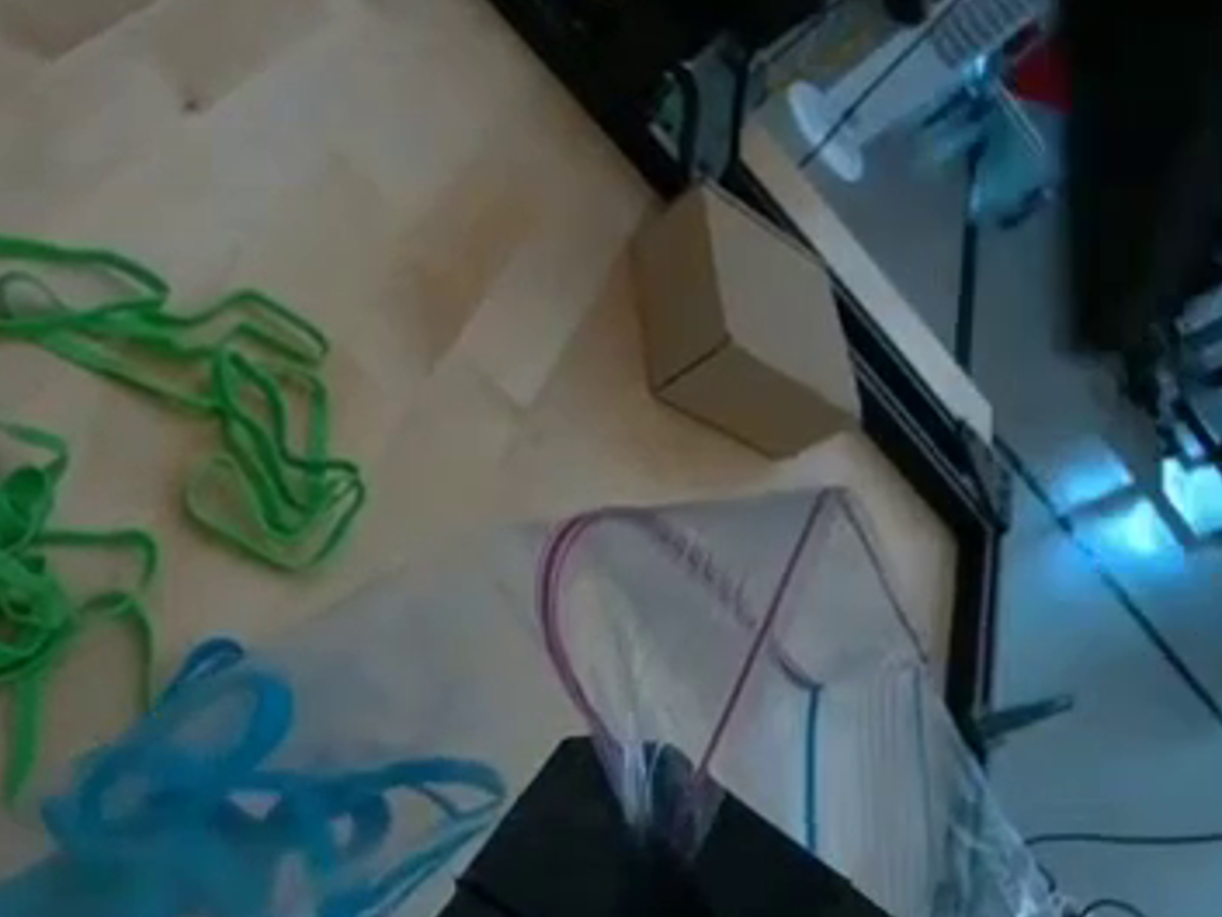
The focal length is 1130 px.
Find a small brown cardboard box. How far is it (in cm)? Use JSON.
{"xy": [748, 366], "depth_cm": 53.5}
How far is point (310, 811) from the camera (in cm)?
34.1
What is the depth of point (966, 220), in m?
3.53
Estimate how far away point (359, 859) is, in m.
0.34
